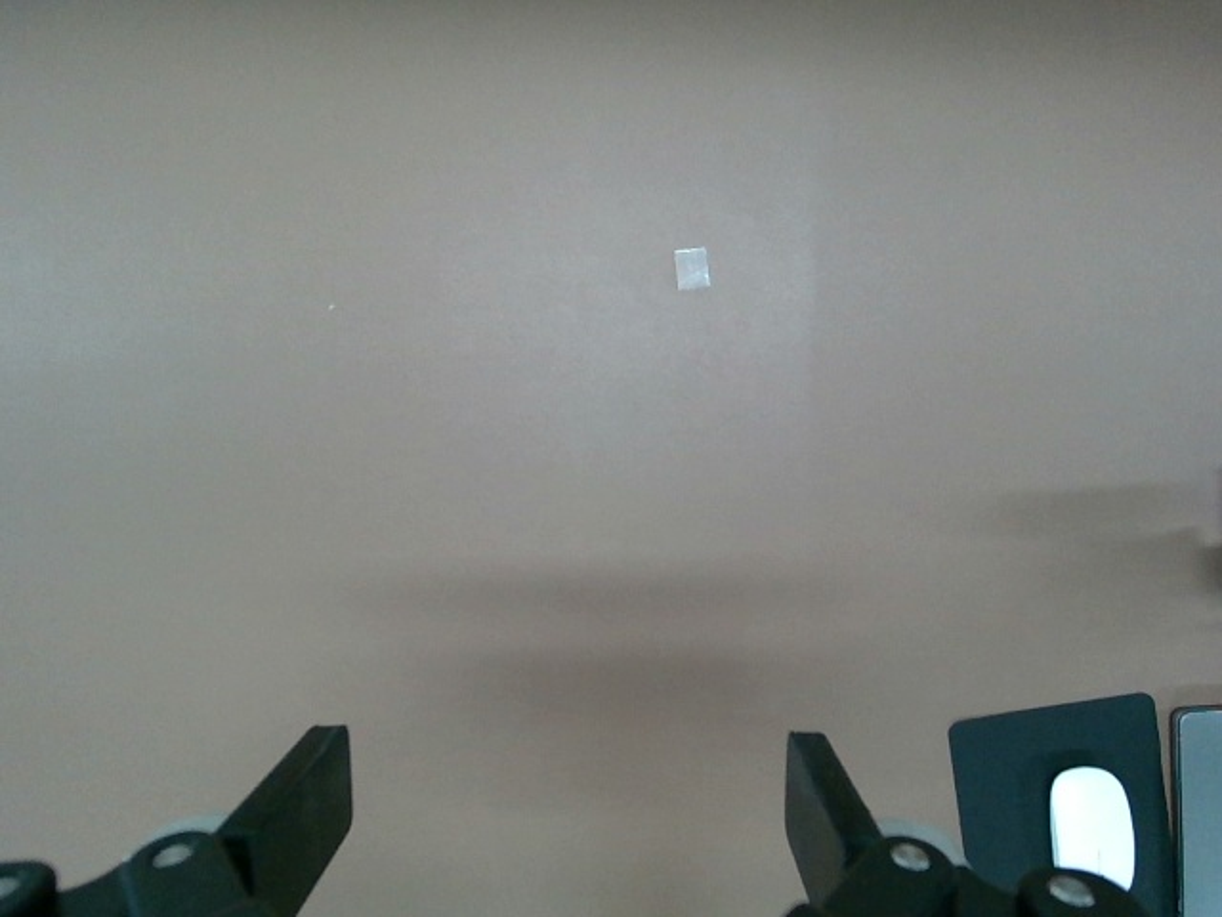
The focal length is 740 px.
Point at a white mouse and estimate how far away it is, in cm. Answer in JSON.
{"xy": [1089, 801], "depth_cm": 56.9}
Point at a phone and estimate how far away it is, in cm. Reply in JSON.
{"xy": [1194, 725], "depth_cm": 56.9}
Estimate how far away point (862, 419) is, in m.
0.564
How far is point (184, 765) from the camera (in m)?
0.602
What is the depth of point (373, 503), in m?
0.579
